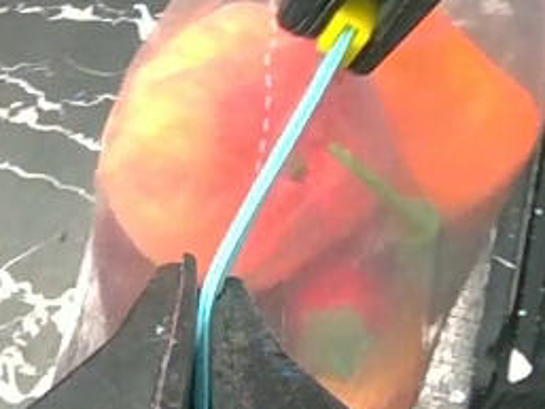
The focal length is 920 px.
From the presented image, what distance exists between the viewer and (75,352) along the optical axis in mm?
415

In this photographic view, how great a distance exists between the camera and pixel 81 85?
471mm

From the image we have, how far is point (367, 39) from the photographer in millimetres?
178

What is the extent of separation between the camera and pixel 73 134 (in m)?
0.462

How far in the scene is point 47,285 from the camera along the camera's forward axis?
0.433 metres

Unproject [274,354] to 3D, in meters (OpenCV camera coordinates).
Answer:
(0.000, 0.017, 0.105)

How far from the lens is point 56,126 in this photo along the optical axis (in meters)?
0.462

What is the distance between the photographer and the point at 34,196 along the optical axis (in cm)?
44.8

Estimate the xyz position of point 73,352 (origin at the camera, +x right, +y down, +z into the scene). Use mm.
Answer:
(-91, 68, 415)

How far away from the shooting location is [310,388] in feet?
0.314

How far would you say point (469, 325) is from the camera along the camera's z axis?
0.445 meters
